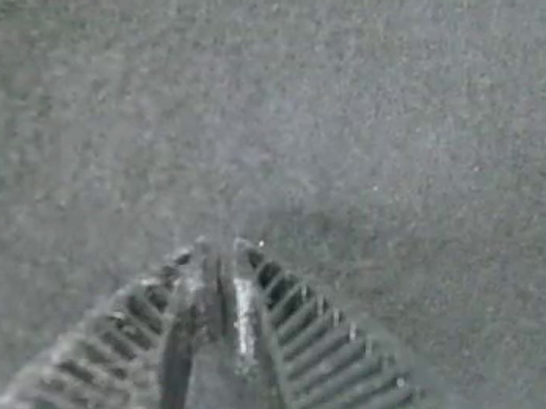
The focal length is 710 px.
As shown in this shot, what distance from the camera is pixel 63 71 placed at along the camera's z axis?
0.448 feet

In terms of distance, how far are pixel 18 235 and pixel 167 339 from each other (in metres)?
0.050

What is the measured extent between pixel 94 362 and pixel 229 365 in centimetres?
4.3

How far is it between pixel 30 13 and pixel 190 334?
0.229ft

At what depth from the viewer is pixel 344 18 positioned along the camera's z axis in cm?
14.0

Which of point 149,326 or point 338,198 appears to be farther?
point 338,198

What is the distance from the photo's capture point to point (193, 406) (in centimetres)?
14.0

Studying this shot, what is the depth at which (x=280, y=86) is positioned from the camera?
0.459 ft

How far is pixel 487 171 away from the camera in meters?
0.144

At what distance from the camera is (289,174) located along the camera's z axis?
141 mm

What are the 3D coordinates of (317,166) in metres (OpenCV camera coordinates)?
(0.009, -0.007, 0.141)

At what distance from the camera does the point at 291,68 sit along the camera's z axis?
0.140m

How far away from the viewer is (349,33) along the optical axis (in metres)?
0.141

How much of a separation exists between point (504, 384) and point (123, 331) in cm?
8.1

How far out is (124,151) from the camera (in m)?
0.138

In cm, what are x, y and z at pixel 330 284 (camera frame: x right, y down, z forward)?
(1.1, 1.6, 14.2)

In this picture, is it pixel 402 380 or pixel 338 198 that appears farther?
pixel 338 198

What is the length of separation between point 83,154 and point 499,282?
0.086 m

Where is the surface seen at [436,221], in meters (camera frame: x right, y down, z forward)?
(0.033, 0.003, 0.143)

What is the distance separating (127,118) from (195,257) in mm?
35

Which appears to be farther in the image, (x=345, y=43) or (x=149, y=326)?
(x=345, y=43)
